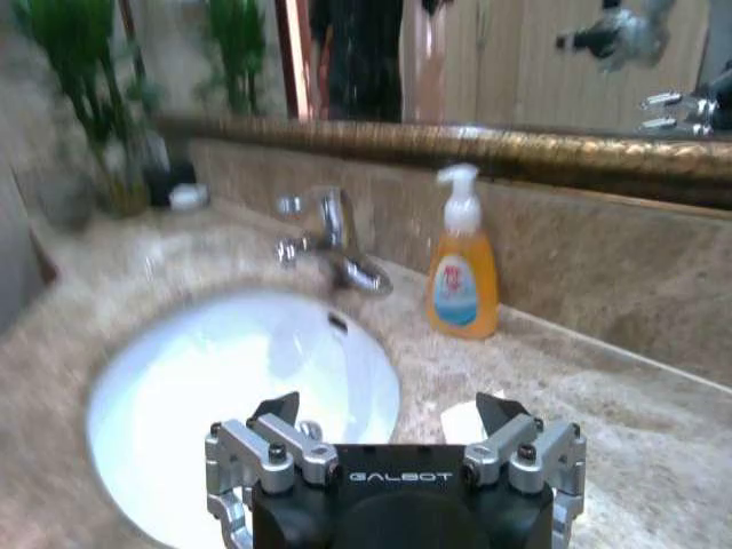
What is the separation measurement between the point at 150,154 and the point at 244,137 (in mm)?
416

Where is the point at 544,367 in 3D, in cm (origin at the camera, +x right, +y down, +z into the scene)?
(19.5, 7.1, 41.3)

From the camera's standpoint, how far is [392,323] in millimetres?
513

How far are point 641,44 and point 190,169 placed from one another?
3.969 ft

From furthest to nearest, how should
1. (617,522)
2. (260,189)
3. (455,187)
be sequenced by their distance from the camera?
(260,189)
(455,187)
(617,522)

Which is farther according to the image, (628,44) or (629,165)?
(628,44)

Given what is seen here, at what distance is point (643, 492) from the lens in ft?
0.963

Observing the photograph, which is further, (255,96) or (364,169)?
(255,96)

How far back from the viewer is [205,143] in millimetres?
1000

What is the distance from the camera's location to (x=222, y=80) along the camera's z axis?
1152 mm

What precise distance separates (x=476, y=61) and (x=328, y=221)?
84.57 inches

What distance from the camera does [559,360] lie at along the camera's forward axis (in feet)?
1.374

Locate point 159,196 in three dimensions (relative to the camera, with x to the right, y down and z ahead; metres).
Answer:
(-0.595, -0.184, 1.045)

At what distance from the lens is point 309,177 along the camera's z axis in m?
0.732

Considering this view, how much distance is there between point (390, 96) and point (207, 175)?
79.6cm

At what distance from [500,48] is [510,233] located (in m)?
2.377

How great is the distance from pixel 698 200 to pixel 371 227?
431 millimetres

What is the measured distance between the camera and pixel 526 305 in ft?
1.596

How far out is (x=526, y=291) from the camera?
18.92 inches

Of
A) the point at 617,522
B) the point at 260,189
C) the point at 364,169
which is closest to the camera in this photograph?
the point at 617,522

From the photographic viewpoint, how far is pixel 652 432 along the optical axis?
33.4cm

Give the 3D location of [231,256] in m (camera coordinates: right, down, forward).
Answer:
(-0.277, -0.039, 0.744)

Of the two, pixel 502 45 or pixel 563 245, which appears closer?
pixel 563 245
